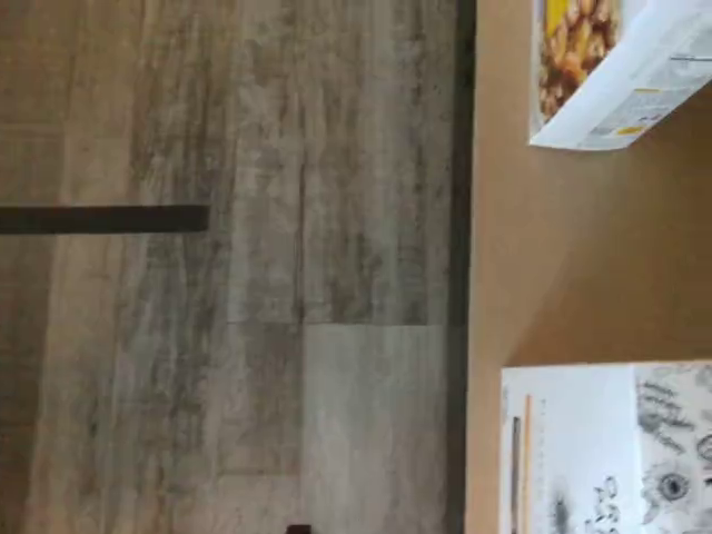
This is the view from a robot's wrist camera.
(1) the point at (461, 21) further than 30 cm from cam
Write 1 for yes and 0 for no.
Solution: 1
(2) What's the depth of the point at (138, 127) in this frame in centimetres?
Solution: 47.1 cm
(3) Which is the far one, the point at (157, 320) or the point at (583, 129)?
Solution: The point at (157, 320)
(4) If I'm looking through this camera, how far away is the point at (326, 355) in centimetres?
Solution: 45.1 cm
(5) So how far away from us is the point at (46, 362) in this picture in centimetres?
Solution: 44.6 cm
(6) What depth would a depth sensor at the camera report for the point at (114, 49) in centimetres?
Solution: 47.9 cm
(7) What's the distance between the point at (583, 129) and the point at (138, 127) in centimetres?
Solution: 29.7 cm
